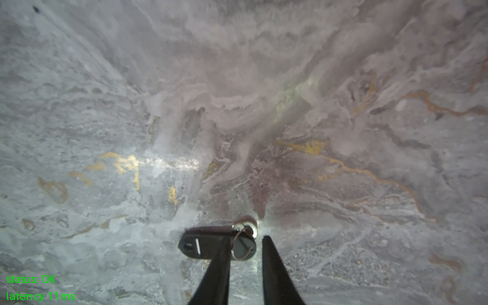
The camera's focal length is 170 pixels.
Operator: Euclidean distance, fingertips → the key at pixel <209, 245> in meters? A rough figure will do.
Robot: 0.03
